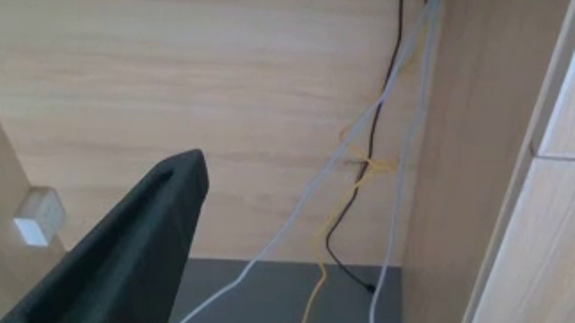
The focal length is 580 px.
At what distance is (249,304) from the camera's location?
1269mm

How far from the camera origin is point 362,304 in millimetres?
1240

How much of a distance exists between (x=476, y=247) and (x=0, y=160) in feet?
3.024

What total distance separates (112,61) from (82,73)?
6.3 centimetres

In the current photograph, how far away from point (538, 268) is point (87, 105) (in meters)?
0.868

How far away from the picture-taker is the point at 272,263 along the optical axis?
4.366 ft

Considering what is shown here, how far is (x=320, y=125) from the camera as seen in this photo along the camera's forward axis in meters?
1.047

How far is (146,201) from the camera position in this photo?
0.390 ft

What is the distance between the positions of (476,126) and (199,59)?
1.810 ft

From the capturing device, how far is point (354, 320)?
1.220m

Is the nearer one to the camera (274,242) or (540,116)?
(540,116)

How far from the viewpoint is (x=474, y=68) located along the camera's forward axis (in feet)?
1.910

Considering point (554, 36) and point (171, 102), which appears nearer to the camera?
point (554, 36)

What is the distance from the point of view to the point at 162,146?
1141mm

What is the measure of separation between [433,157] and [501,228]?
434mm

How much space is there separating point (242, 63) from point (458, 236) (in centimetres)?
49.9

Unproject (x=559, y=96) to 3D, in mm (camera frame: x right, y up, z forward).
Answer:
(153, 37, 315)

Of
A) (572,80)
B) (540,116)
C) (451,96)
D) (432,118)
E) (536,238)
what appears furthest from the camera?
(432,118)

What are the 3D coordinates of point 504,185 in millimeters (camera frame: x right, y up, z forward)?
(166, -18, 430)

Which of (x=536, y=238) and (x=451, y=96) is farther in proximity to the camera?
(x=451, y=96)

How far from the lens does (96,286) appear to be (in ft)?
0.322

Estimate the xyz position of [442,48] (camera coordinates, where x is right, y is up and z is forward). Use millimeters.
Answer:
(221, 159, 820)

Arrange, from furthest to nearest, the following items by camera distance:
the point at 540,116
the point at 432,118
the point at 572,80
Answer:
the point at 432,118, the point at 540,116, the point at 572,80
